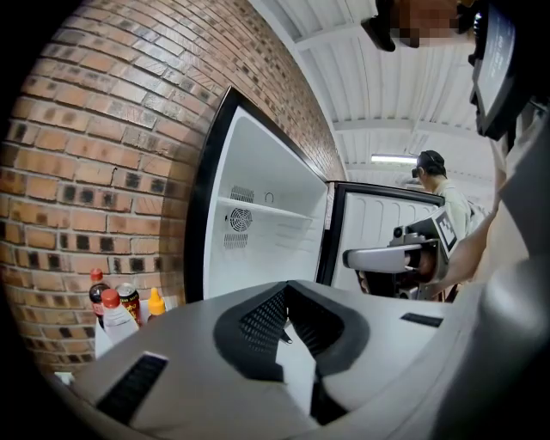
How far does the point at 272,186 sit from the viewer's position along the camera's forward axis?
44.7 cm

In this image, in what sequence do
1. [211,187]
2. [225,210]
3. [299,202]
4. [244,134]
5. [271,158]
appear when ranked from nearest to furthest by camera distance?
[211,187] → [244,134] → [271,158] → [225,210] → [299,202]

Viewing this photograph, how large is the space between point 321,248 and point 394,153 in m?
3.049

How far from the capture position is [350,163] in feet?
9.646

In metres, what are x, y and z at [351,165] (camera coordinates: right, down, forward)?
(1.691, -1.286, 2.923)

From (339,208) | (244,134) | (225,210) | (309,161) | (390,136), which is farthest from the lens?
(390,136)

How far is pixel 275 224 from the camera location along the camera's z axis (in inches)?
20.54

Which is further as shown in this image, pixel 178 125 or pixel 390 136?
pixel 390 136

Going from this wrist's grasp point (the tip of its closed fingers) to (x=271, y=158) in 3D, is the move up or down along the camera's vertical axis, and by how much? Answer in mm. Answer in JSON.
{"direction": "up", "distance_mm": 174}

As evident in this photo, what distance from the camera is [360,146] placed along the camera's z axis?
2201 mm

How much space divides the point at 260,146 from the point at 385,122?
243.1 cm

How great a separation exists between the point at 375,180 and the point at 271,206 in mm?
3694

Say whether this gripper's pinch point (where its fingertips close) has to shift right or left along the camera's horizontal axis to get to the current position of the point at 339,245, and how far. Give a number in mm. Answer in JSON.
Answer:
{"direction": "right", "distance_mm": 166}

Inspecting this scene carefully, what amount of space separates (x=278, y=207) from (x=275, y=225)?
0.245ft

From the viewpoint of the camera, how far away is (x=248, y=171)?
0.325 metres

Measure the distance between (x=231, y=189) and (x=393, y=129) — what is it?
2429mm

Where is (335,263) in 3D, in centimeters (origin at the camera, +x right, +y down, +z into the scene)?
(16.5, 15.1, 38.9)

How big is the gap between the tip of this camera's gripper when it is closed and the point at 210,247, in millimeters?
94

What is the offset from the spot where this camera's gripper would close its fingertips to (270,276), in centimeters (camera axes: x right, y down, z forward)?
(-6.7, 19.6, 40.0)

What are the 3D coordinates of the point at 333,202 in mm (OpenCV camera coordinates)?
(161, -47, 415)

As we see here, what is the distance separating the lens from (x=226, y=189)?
1.105ft

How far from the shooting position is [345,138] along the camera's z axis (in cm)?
208.3

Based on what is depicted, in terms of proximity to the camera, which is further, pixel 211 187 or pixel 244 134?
pixel 244 134

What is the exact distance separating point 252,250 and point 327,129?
176.4 cm

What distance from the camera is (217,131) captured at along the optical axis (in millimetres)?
117

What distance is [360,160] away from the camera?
2.694 meters

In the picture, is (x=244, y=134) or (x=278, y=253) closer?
(x=244, y=134)
